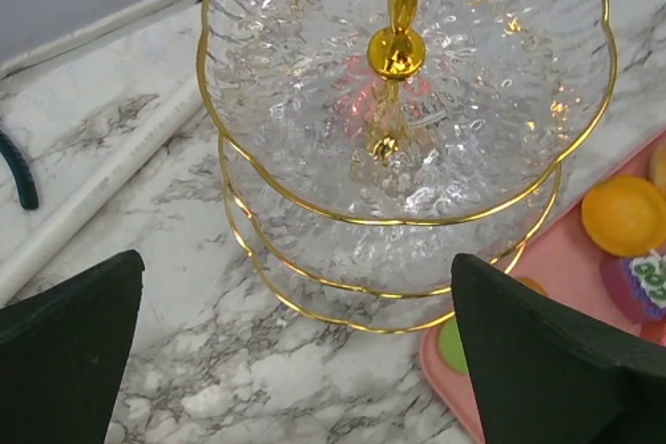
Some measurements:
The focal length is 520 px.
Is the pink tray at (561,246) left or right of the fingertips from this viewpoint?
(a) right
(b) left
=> a
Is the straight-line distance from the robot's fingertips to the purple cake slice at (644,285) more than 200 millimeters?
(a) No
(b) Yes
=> b
